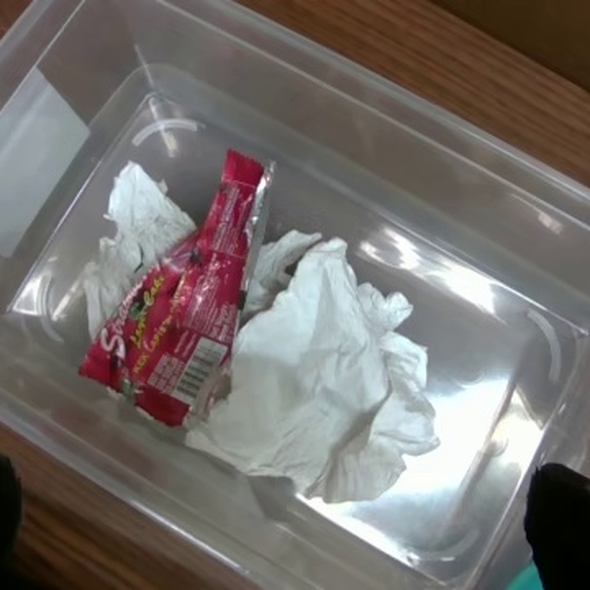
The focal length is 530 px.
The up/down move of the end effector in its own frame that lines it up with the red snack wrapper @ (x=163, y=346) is 6.7 cm down.
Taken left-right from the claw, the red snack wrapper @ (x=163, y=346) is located 5.5 cm left.
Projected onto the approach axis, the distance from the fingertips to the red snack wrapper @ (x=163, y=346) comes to 15.6 cm.
